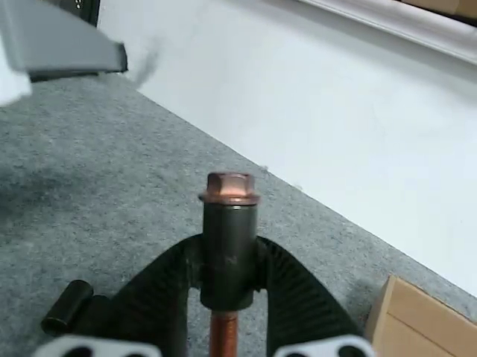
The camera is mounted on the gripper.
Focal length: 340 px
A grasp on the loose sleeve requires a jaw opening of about 0.017 m.
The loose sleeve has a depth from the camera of 0.215 m.
